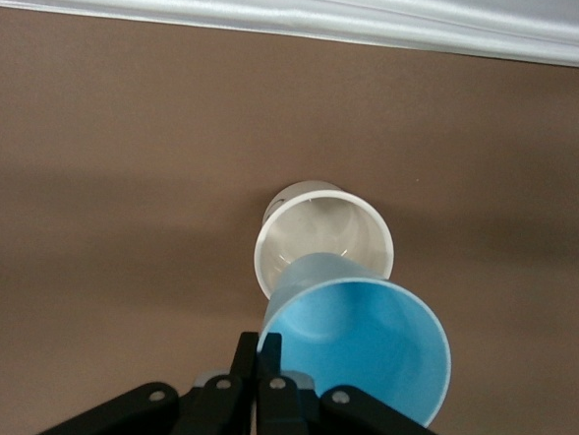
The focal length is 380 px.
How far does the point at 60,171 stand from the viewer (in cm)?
31.6

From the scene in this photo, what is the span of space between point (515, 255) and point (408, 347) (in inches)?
8.97

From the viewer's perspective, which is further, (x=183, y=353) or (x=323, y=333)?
(x=183, y=353)

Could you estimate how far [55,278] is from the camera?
336 mm

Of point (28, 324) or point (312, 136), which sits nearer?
point (312, 136)

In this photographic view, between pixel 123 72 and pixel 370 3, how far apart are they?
0.20 meters

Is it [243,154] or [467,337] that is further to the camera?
[467,337]

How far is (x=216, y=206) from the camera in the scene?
329mm

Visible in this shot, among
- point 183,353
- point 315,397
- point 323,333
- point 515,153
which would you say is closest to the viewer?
point 315,397

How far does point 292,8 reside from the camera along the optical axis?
0.29m

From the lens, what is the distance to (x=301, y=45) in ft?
1.00

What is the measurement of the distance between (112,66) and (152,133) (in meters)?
0.06

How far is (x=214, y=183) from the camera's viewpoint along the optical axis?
0.33 m

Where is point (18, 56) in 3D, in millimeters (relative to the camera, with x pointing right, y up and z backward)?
(-214, 127, -296)

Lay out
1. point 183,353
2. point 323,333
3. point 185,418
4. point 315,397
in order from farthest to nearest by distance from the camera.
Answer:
point 183,353
point 323,333
point 315,397
point 185,418

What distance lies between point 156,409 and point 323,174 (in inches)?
9.85

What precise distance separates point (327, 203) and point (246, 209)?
70 millimetres

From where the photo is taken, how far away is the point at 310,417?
0.11 meters

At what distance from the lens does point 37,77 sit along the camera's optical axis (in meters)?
0.30

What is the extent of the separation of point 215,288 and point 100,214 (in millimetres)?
119

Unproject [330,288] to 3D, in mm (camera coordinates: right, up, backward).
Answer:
(24, -42, -224)

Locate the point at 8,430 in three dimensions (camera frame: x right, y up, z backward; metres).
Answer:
(-0.277, -0.210, -0.367)

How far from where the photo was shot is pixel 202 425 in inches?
3.56
